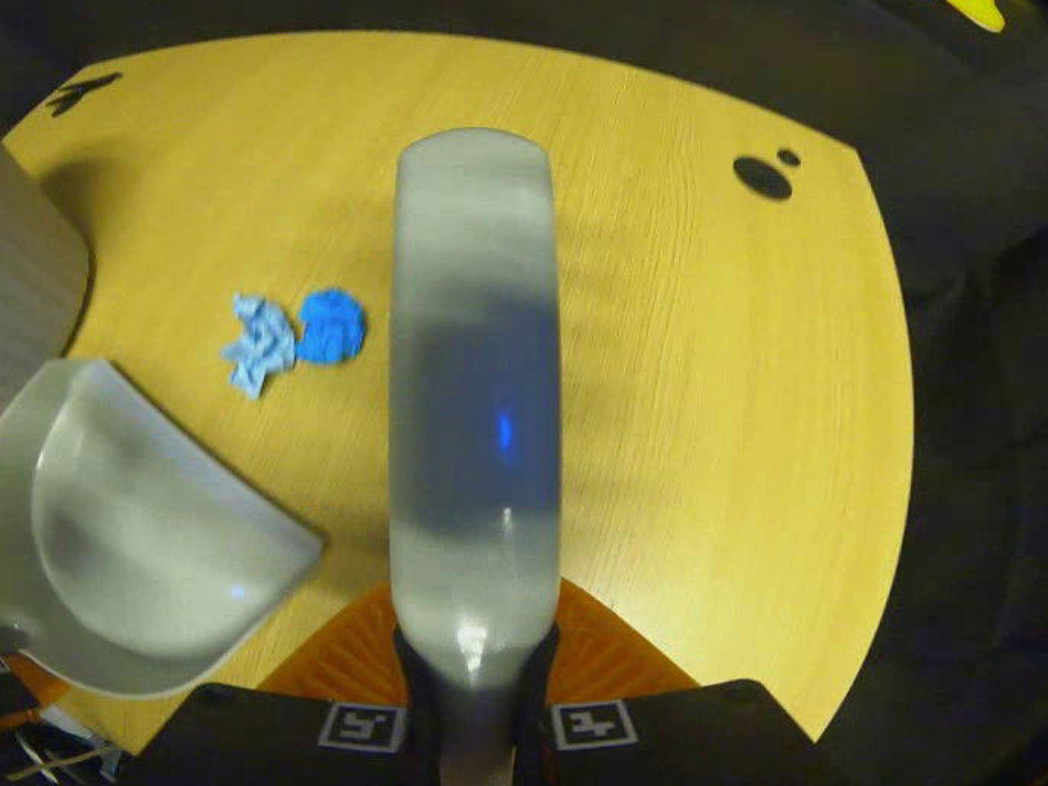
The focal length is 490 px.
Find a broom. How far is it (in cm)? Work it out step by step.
Location: (475, 403)
Edge pixels: (391, 523), (560, 523)
Apparent size = 560 - 391 = 169 px
True size ~ 3.5 cm
Depth = focal length * true size / apparent size = 490 * 3.5 / 169 = 10.1 cm
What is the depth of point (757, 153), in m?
0.292
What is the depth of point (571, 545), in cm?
20.5
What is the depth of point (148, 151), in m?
0.298
